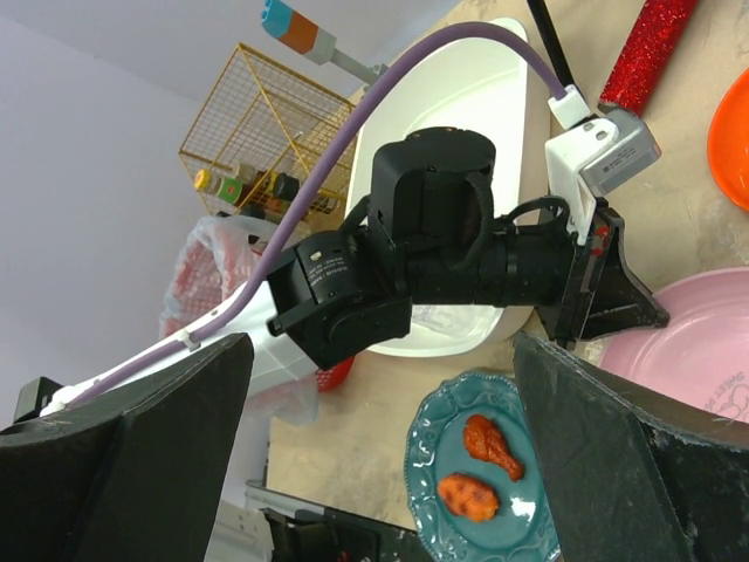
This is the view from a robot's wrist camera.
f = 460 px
In order to align with the chicken at [485, 441], should the arm translate left or right?
right
is the pink plate at [693, 362] on the gripper's right side
Yes or no?
yes
sideways move needed to align with the orange plate at [729, 129]?
right by 10.5 inches
How far in the gripper's pointing direction does the chicken at [485, 441] lie beyond the fingertips?
about 3.4 inches
Looking down the gripper's axis, how far ahead of the tips is the pink plate at [693, 362]?
about 3.8 inches
